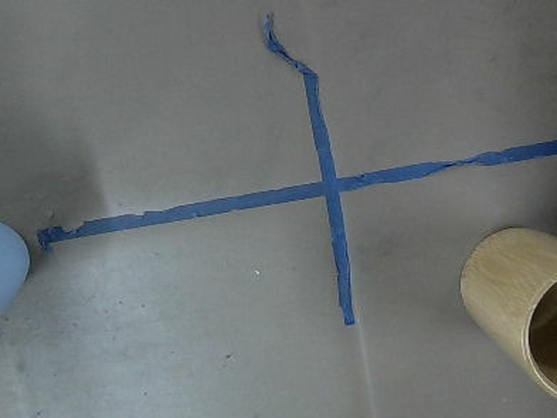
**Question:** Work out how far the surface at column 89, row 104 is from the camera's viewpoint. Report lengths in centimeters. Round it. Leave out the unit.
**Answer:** 46

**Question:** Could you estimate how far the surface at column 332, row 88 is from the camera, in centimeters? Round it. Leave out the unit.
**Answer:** 45

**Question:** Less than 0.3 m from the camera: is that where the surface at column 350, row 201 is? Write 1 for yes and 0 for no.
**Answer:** 0

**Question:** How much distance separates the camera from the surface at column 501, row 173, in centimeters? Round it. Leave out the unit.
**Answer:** 45

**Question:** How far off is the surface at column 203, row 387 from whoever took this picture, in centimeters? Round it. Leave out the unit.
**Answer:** 48

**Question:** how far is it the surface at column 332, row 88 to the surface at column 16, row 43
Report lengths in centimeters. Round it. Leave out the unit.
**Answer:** 21

